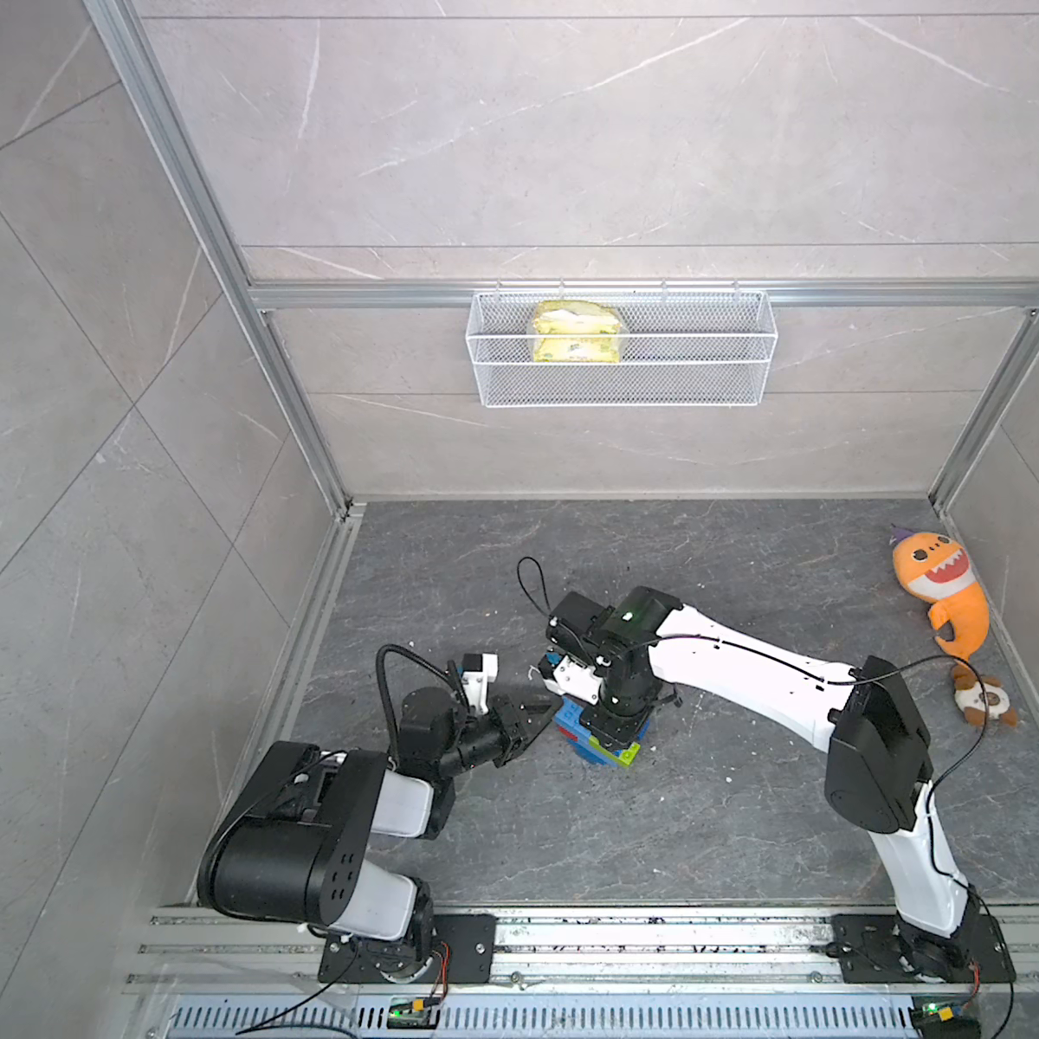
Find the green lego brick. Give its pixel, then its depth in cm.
(625, 757), 83.3 cm
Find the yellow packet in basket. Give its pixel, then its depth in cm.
(551, 317), 88.1 cm
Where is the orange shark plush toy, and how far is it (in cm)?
(936, 568), 101.9 cm
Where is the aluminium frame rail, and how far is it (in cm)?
(288, 679), 102.7 cm
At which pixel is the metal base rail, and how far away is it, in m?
(486, 974), 0.731 m
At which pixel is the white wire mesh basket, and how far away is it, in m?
(525, 349), 0.907 m
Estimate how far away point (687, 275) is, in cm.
92.7
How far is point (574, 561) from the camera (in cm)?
113.9
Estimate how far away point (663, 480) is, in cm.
124.2
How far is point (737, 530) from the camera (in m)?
1.186
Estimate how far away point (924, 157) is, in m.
0.817
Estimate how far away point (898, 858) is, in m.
0.587
